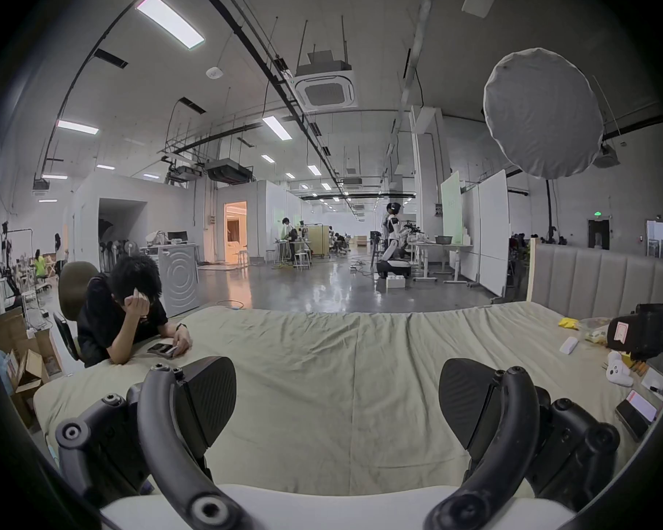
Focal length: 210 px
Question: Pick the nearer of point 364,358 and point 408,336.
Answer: point 364,358

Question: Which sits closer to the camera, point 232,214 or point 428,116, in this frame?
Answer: point 428,116

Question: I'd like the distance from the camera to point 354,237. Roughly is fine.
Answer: ~7.1m

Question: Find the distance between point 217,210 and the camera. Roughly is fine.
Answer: ~6.9m

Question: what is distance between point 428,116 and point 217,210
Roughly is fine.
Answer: ~7.4m

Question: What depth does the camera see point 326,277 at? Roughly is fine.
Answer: ~4.5m

